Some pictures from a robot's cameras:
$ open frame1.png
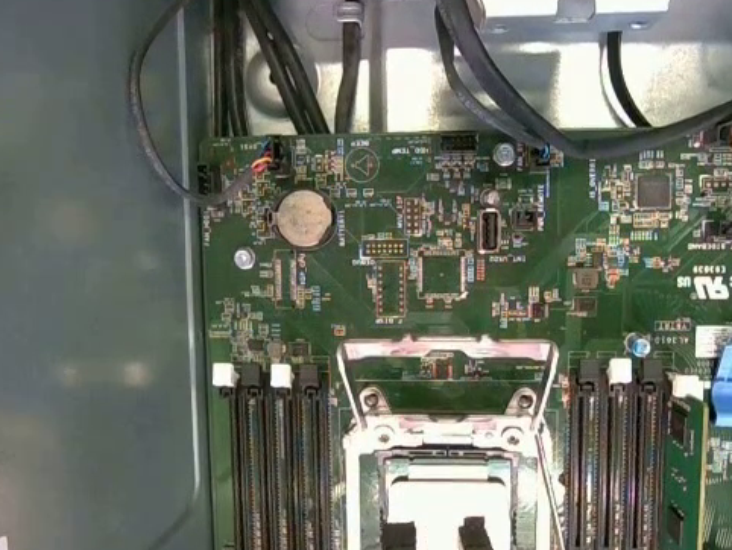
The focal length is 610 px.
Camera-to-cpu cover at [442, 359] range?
Estimated at 21.7 cm.
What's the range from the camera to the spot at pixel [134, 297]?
Close to 18.6 cm.
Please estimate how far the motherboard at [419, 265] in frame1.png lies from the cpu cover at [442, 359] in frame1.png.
Looks like 3.5 cm.
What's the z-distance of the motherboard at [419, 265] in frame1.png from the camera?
Estimated at 21.7 cm.
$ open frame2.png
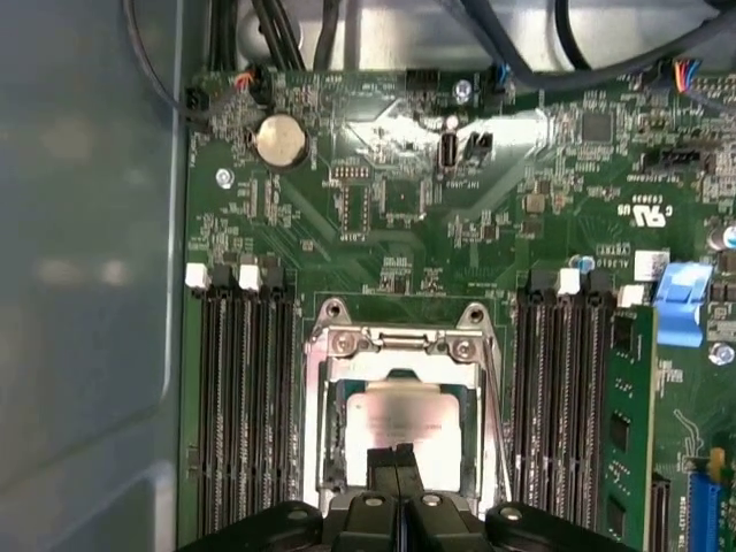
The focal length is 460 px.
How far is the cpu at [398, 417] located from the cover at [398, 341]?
roughly 2.8 cm
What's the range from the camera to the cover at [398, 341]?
17.5 cm.
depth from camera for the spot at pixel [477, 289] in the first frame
Estimated at 21.4 cm.
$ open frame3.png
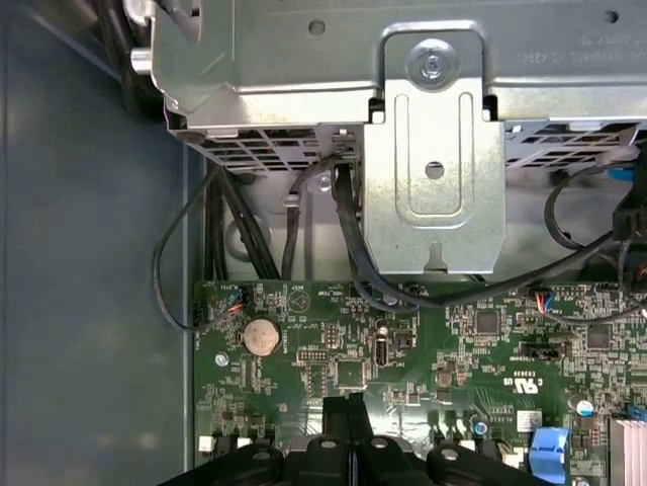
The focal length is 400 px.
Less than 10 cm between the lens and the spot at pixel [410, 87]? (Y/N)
N
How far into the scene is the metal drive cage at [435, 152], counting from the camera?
Around 13.8 cm.
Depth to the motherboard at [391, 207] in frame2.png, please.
18.1 cm from the camera.
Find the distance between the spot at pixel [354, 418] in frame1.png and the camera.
22.0 cm from the camera.
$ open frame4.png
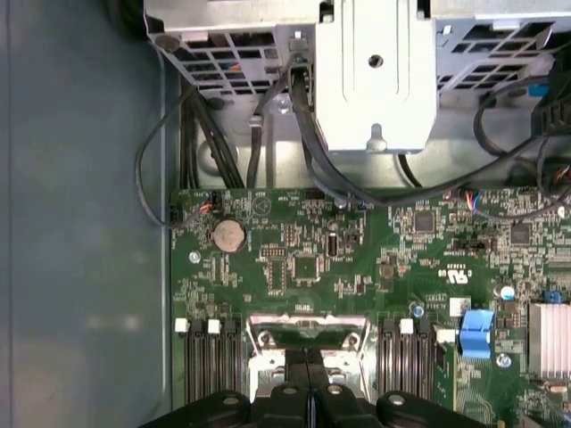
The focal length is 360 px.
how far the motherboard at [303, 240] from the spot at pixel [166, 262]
It comes to 9.0 cm.
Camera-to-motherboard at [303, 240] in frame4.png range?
22.6 cm from the camera.
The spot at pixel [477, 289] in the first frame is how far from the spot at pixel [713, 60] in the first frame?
Best guess: 12.0 cm.
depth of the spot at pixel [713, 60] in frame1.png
21.3 cm, roughly.
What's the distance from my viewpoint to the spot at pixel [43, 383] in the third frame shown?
Maybe 12.3 cm.
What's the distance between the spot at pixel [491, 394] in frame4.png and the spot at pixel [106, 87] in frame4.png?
I'd say 27.8 cm.
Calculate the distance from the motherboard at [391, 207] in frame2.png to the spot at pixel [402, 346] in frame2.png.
Close to 5.4 cm.
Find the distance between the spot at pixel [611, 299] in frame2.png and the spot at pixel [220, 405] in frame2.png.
That's roughly 15.6 cm.
